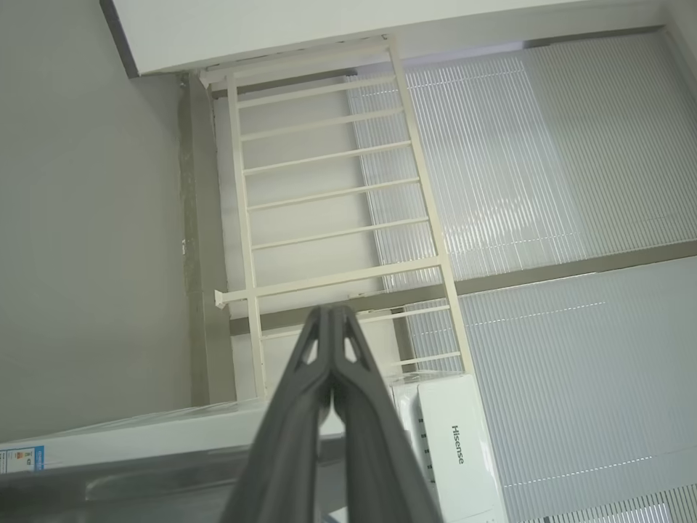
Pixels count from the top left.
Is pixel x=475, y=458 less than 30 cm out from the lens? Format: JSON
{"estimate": false}

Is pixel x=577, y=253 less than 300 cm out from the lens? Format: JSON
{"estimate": true}

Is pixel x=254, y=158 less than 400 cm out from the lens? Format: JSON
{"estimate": true}

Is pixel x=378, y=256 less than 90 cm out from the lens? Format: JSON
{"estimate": false}

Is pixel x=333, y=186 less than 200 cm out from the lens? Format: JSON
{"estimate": true}

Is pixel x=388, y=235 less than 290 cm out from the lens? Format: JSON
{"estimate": true}

